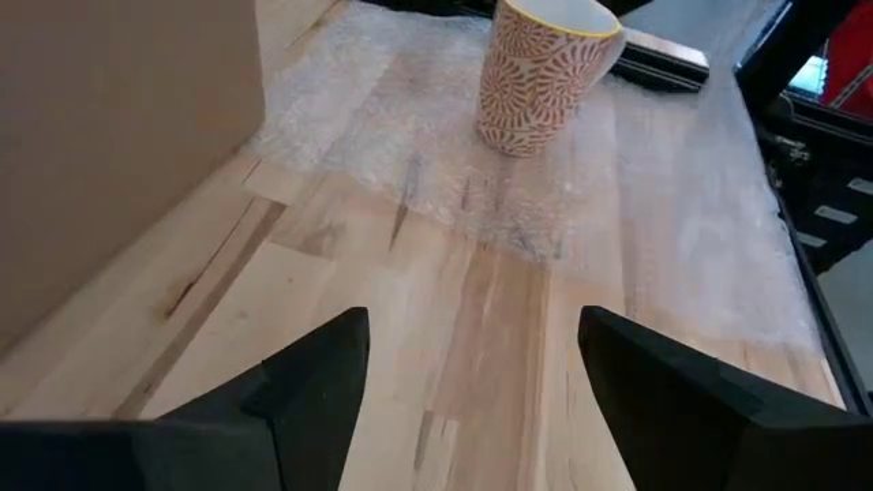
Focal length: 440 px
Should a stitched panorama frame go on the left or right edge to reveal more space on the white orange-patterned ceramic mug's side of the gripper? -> Right.
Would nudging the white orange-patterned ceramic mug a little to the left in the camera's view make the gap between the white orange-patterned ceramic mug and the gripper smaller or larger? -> Smaller.
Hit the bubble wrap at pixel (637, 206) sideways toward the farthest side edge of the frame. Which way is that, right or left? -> Left.
